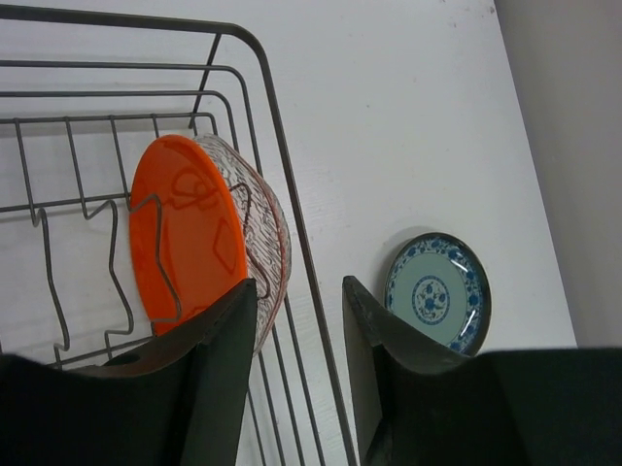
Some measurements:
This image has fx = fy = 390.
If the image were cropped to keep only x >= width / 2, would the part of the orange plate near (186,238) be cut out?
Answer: Yes.
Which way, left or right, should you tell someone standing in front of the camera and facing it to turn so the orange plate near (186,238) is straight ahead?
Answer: Right.
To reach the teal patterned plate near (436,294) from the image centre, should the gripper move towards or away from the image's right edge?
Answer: Towards.
